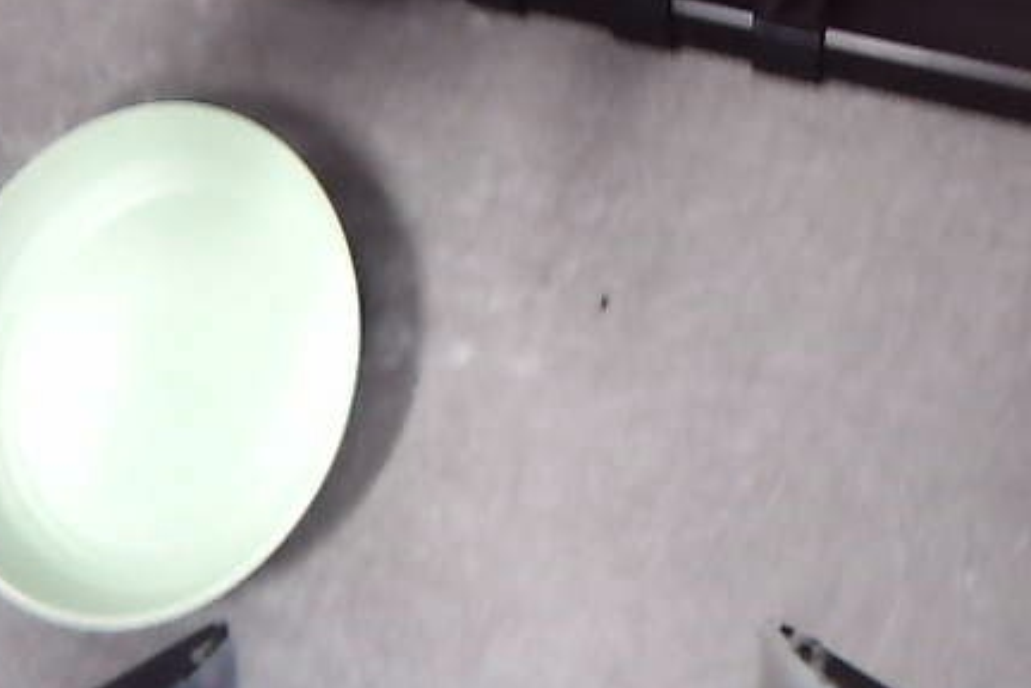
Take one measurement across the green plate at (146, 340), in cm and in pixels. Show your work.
True size ≈ 20.2 cm
Edge pixels: (142, 106), (142, 624)
Size in pixels = 624 - 106 = 518 px
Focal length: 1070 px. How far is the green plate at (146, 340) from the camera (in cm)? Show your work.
Distance = focal length * true size / size in pixels = 1070 * 20.2 / 518 = 41.7 cm
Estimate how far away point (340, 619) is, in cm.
39.2
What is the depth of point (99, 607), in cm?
40.7
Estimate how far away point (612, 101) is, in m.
0.384
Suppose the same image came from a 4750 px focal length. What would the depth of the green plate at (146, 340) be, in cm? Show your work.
Distance = focal length * true size / size in pixels = 4750 * 20.2 / 518 = 185.2 cm
